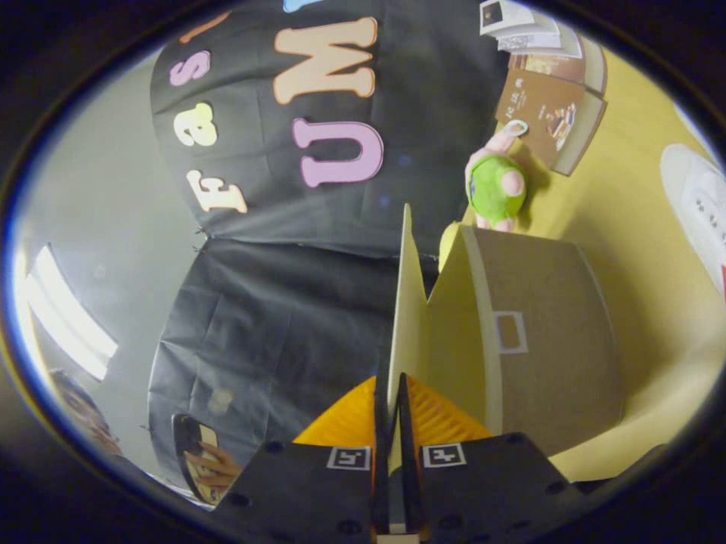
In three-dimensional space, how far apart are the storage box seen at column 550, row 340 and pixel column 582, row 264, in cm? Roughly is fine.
14 cm

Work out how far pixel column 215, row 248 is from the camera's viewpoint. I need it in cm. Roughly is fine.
138 cm

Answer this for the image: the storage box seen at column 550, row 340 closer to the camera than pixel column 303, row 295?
Yes

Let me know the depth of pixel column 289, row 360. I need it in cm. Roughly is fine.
88 cm

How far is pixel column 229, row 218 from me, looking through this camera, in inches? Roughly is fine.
48 in

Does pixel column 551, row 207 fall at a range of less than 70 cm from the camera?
Yes

